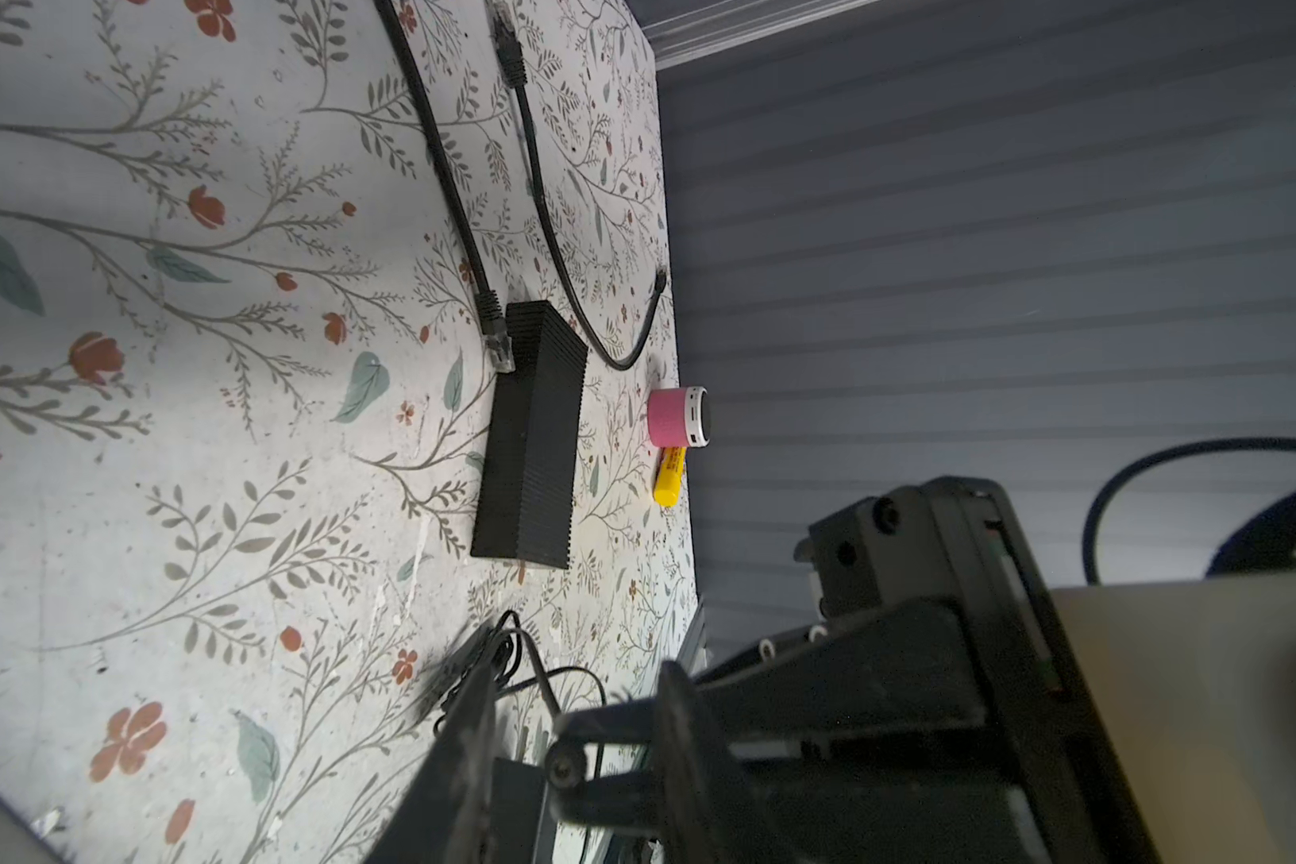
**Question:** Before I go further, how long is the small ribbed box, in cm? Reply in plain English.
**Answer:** Probably 13.7 centimetres.

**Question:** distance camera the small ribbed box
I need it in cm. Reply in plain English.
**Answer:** Approximately 29.9 centimetres.

